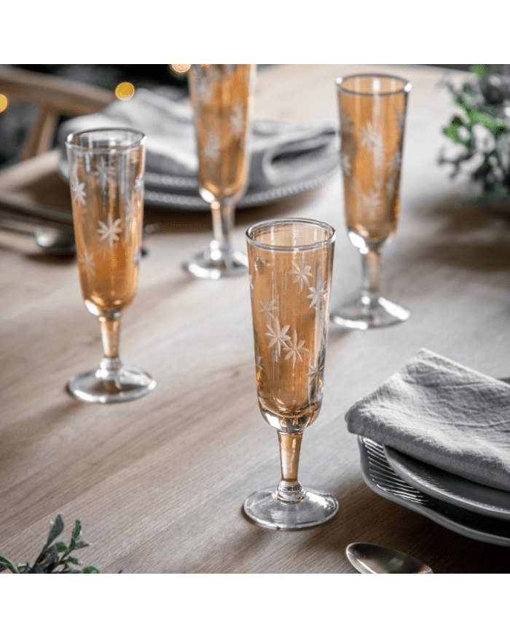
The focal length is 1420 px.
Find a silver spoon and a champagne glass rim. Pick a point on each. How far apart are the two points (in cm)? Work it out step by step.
Silver spoon: pixel (383, 560), depth ≈ 81.8 cm
Champagne glass rim: pixel (290, 223), depth ≈ 83.7 cm
Gap in the image plane ≈ 20.3 cm
Depth gap = 83.7 − 81.8 = 1.9 cm
Total distance = √(gap in the image plane² + depth gap²) = √(20.3² + 1.9²) = 20.4 cm
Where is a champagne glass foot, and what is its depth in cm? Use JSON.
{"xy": [289, 511], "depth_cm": 86.8}
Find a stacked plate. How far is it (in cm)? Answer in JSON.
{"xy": [253, 197], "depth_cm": 135.2}
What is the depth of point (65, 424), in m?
0.984
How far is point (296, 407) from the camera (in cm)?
84.1
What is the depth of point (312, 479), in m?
0.908
